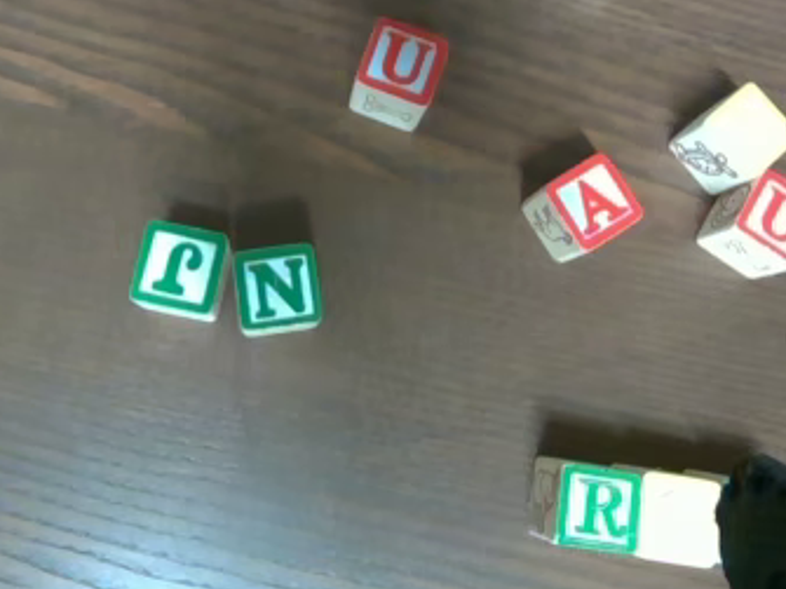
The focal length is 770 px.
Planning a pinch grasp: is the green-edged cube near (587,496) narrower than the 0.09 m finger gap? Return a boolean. true
